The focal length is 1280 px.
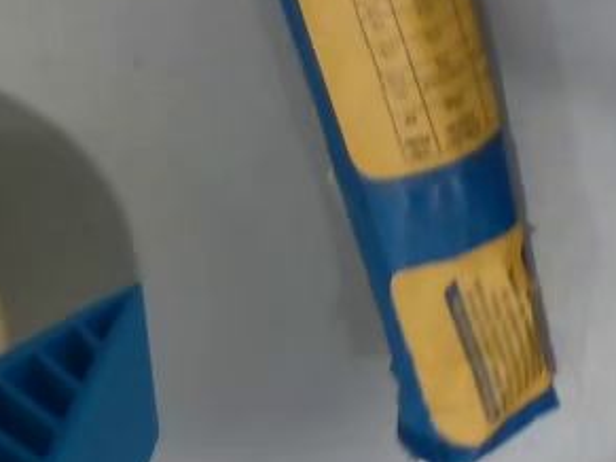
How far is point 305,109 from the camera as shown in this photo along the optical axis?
0.966 ft

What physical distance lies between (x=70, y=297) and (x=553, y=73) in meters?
0.128

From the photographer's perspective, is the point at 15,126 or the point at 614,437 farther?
the point at 614,437

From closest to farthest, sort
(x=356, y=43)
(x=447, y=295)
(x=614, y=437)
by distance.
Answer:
1. (x=356, y=43)
2. (x=447, y=295)
3. (x=614, y=437)

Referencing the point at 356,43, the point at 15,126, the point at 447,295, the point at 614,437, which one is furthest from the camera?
the point at 614,437

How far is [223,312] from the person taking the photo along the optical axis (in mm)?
317

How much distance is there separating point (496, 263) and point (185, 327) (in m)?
0.085

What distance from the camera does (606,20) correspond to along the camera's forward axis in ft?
0.925

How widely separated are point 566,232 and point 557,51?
44 millimetres

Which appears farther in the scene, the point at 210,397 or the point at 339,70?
the point at 210,397

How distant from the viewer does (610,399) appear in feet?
1.048

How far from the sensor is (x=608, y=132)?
292 millimetres

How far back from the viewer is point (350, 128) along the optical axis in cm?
26.8

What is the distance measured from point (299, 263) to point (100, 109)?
5.8cm

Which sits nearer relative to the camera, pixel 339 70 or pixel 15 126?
pixel 339 70

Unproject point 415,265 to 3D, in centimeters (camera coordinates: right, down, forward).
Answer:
(2.3, 0.8, 27.7)

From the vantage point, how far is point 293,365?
0.321 m

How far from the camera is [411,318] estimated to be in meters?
0.282

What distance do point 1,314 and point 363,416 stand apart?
0.093m

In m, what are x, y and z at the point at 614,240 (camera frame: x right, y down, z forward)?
(0.073, 0.002, 0.302)

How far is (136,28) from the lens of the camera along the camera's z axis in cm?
29.0

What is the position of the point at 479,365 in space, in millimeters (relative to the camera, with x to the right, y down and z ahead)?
(39, 30, 286)
